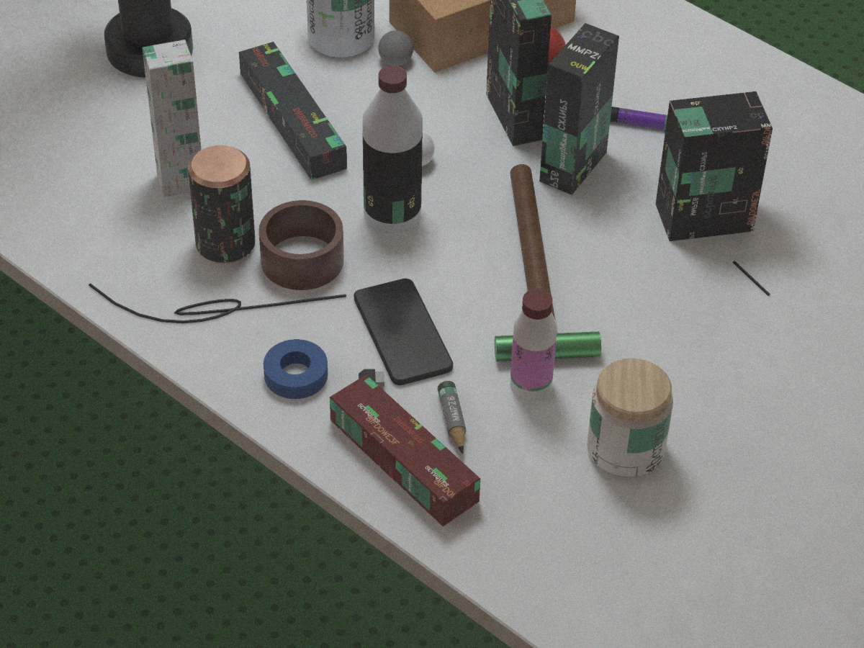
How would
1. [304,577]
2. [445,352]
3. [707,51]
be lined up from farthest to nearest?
[304,577], [707,51], [445,352]

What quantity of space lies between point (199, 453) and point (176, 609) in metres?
0.274

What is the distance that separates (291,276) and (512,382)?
27.5cm

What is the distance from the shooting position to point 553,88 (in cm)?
216.7

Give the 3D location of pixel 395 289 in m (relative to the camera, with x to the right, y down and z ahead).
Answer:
(-0.039, -0.037, 2.144)

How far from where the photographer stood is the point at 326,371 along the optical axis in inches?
80.88

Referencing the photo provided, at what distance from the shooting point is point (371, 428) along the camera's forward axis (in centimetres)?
197.2

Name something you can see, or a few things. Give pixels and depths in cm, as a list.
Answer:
- hammer (539,271): 214.3 cm
- box (405,450): 195.3 cm

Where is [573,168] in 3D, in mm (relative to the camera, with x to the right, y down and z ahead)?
(159, -175, 2232)

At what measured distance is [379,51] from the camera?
239.4cm

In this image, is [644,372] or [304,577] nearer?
[644,372]

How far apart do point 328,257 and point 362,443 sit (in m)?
0.242

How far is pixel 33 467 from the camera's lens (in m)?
2.872

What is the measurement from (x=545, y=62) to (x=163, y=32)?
1.555 feet

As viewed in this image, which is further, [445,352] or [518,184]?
[518,184]

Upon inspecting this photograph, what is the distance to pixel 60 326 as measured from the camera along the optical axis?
3062mm

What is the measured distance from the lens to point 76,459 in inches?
113.56

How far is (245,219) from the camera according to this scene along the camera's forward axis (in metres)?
2.143
